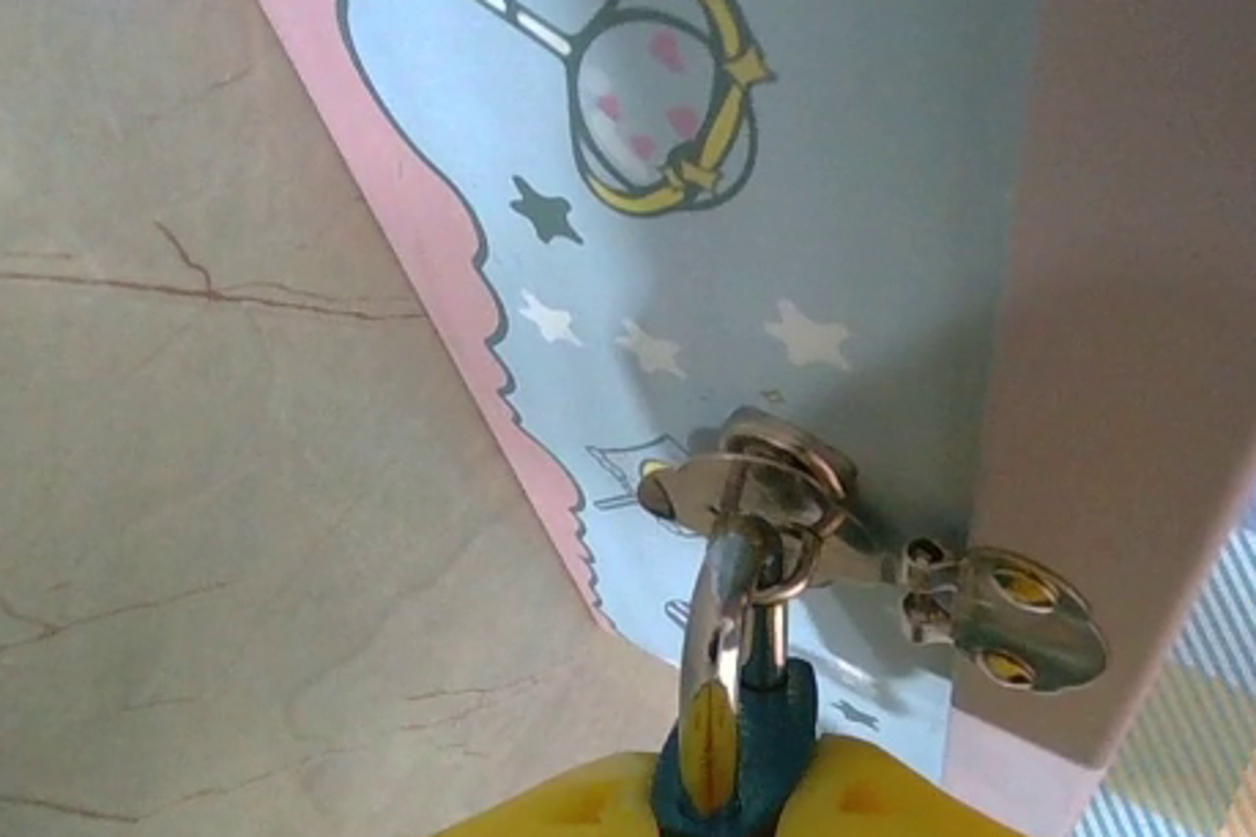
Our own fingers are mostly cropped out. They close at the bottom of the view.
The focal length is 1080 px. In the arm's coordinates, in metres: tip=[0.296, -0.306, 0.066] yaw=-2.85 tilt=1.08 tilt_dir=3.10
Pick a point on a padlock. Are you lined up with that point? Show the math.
Padlock: pixel (773, 753)
Going straight down, the gripper lands at: (313, 598)
Offset right in the picture ≈ 0.001 m
Offset up in the picture ≈ 0.012 m, ignoring height (the point only appears below the landing spot because of the viewpoint)
Picture right, in the arm's axes = (cos(yaw), sin(yaw)) = (cos(-2.85), sin(-2.85)) = (-0.958, -0.287)
Picture up, in the arm's axes = (-sin(yaw), cos(yaw)) = (0.287, -0.958)
Move = offset right × picture right + offset up × picture up = 0.001 × (-0.958, -0.287) + 0.012 × (0.287, -0.958) = (0.002, -0.012) m
New position = tip + move = (0.296, -0.306) + (0.002, -0.012) = (0.298, -0.318) m
Distance to move = √(0.002² + (-0.012)²) = 0.012 m
Lined up (within 0.02 m)? 0.012 < 0.02, so yes
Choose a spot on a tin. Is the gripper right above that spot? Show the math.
Tin: pixel (751, 75)
Going straight down, the gripper lands at: (313, 598)
Offset right in the picture ≈ 0.010 m
Offset up in the picture ≈ 0.063 m
Picture right, in the arm's axes = (cos(yaw), sin(yaw)) = (cos(-2.85), sin(-2.85)) = (-0.958, -0.287)
Picture up, in the arm's axes = (-sin(yaw), cos(yaw)) = (0.287, -0.958)
Move = offset right × picture right + offset up × picture up = 0.010 × (-0.958, -0.287) + 0.063 × (0.287, -0.958) = (0.009, -0.063) m
New position = tip + move = (0.296, -0.306) + (0.009, -0.063) = (0.305, -0.369) m
Distance to move = √(0.009² + (-0.063)²) = 0.064 m
Lined up (within 0.02 m)? 0.064 ≥ 0.02, so no
